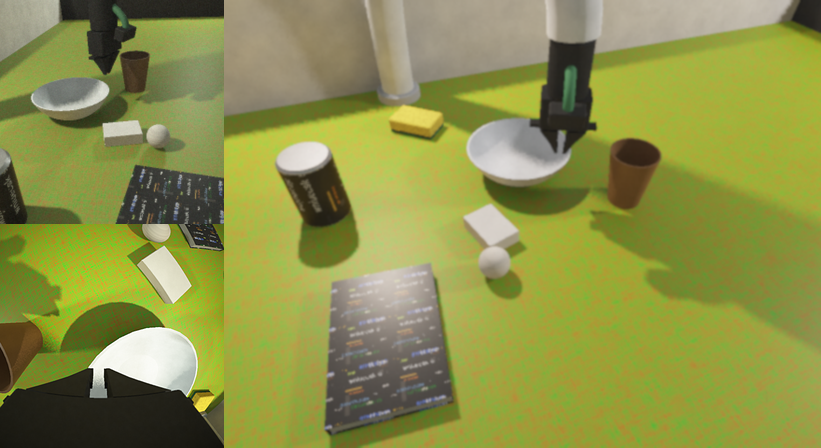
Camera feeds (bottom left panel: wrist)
Depth-wise, of the bowl at column 148, row 360 and the ball at column 157, row 232, the nearer is the ball.
Looking through the camera, the box at column 165, row 275 is about one hundred thirty-seven millimetres away.
From where the picture was taken, the sponge at column 202, row 399 is about two hundred eight millimetres away.
The camera's distance to the spot at pixel column 36, row 283 comes out to one hundred forty millimetres.
The depth at the cup at column 13, row 346 is eighty-two millimetres.
The spot at pixel column 38, row 311 has a depth from the camera of one hundred fifty-one millimetres.
In camera coordinates, the spot at pixel column 79, row 262 has a depth of one hundred forty-two millimetres.
